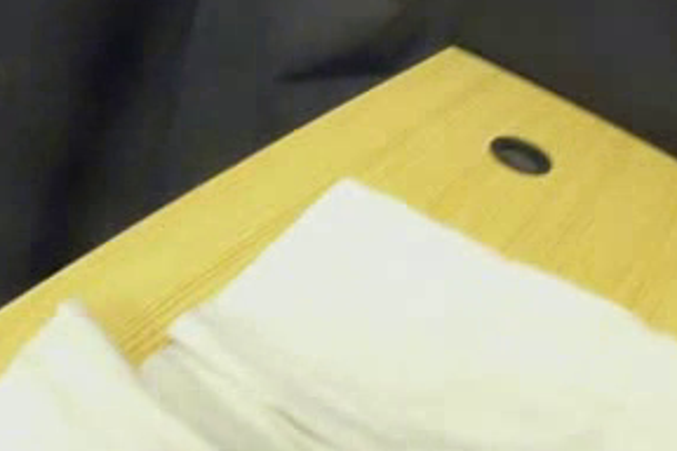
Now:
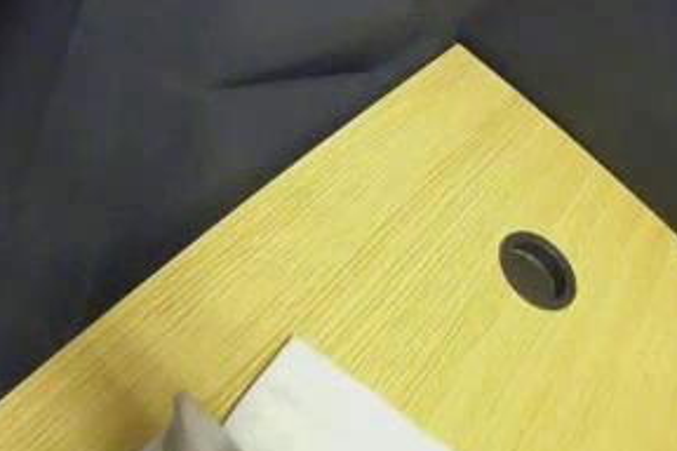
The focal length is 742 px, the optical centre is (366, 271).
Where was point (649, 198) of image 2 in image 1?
[616, 121]
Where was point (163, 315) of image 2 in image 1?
[259, 171]
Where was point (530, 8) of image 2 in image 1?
[489, 7]
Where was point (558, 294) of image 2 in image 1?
[539, 168]
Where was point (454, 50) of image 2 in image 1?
[449, 48]
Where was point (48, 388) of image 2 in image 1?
[190, 201]
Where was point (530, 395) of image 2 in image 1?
[522, 216]
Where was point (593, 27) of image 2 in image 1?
[531, 4]
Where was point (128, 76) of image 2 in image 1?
[224, 83]
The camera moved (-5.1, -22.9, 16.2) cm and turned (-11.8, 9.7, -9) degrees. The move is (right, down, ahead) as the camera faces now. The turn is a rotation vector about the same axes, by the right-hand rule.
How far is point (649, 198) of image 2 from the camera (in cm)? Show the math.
In image 1: (616, 121)
Lens distortion: too large to triangulate
Estimated depth ≈ 56.1 cm
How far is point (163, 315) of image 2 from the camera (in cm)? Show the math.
In image 1: (259, 171)
Lens distortion: too large to triangulate
Estimated depth ≈ 32.5 cm
